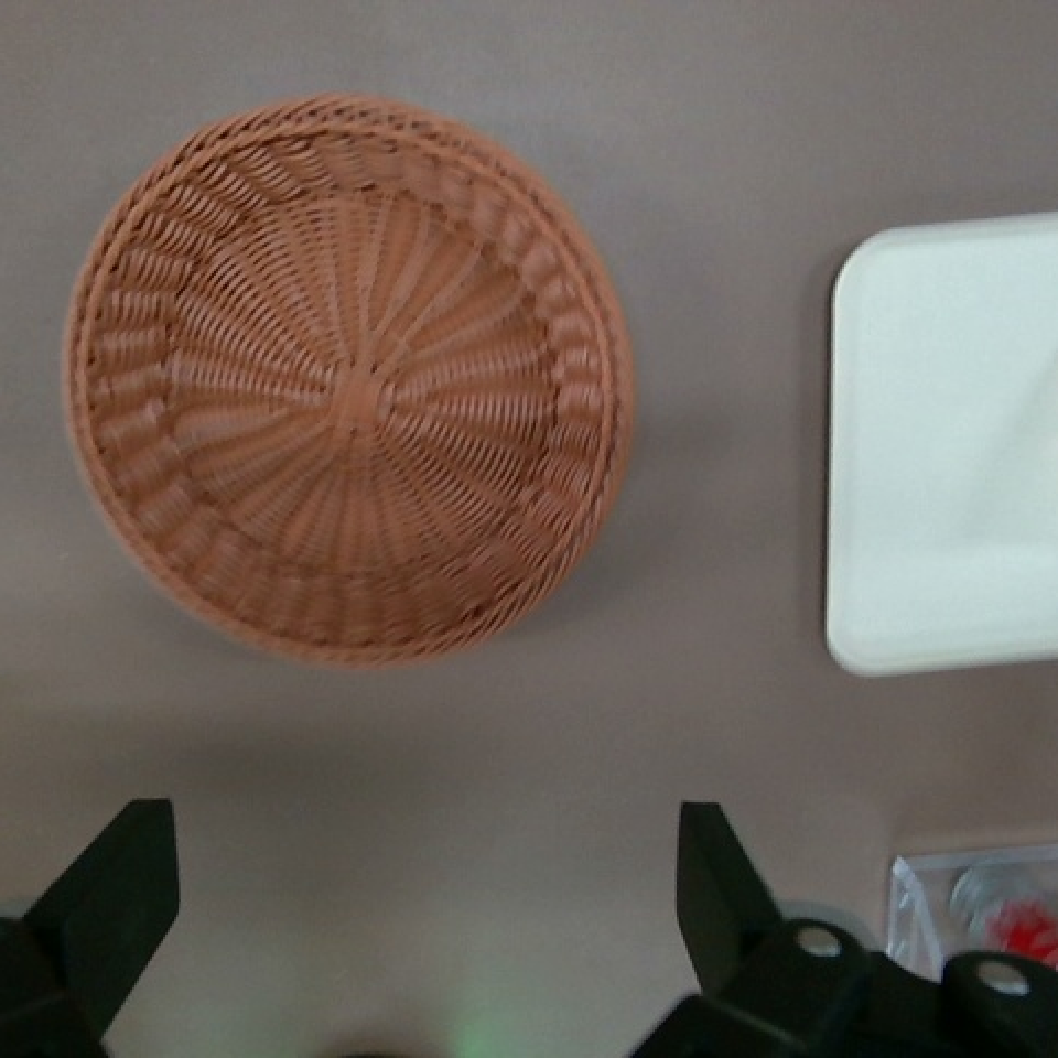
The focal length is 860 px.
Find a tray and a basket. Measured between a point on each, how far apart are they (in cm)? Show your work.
Tray: pixel (933, 439), depth ≈ 50.5 cm
Basket: pixel (349, 378), depth ≈ 48.1 cm
Difference in the image plane ≈ 34.3 cm
Depth difference = 50.5 - 48.1 = 2.4 cm
Distance = sqrt(difference in the image plane^2 + depth difference^2) = sqrt(34.3^2 + 2.4^2) = 34.4 cm
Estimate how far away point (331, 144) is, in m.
0.412
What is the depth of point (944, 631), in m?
0.543
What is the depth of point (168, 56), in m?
0.439
